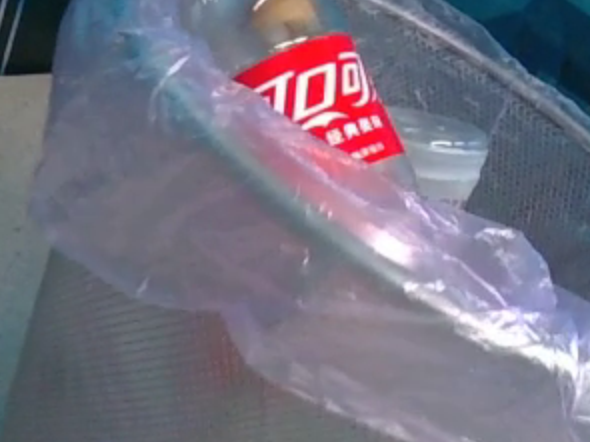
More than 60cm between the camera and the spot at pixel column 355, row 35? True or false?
False.
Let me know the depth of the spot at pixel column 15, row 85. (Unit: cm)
71.7cm.
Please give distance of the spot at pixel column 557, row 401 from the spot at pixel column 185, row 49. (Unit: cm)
13.0cm.
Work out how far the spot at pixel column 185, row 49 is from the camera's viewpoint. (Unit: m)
0.211m.
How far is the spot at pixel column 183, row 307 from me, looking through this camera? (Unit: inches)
8.2in.
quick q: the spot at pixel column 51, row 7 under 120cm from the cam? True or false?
True.
